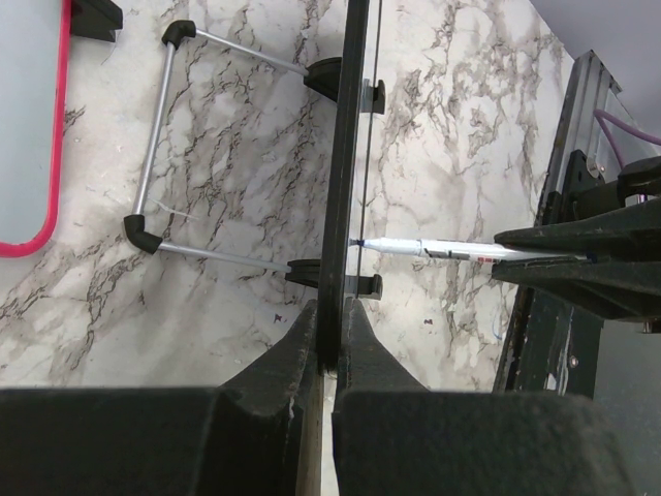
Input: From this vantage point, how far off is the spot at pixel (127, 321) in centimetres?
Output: About 25.0 cm
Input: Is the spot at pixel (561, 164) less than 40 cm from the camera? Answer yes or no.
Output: No
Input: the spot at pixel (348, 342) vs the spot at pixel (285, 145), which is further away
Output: The spot at pixel (285, 145)
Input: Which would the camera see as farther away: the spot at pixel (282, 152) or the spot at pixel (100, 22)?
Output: The spot at pixel (282, 152)
